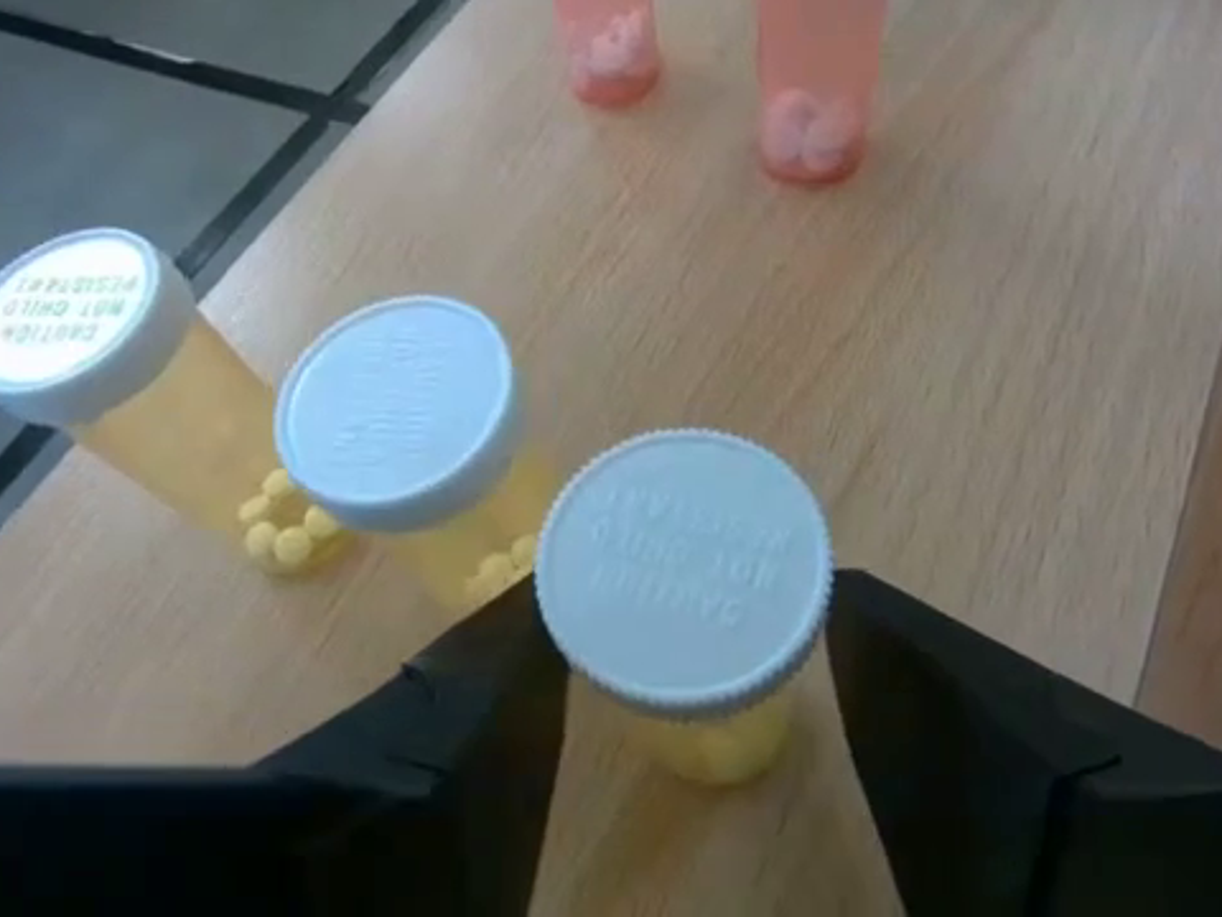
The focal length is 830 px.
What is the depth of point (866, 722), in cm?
9.3
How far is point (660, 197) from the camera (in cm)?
17.4
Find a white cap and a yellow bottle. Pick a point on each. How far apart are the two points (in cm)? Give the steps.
White cap: at (681, 546), depth ≈ 6.9 cm
Yellow bottle: at (411, 457), depth ≈ 7.9 cm
Difference across the image ≈ 2.6 cm
Depth difference = 7.9 - 6.9 = 1.0 cm
Straight-line distance = sqrt(difference across the image^2 + depth difference^2) = sqrt(2.6^2 + 1.0^2) = 2.8 cm
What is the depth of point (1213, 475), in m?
0.278
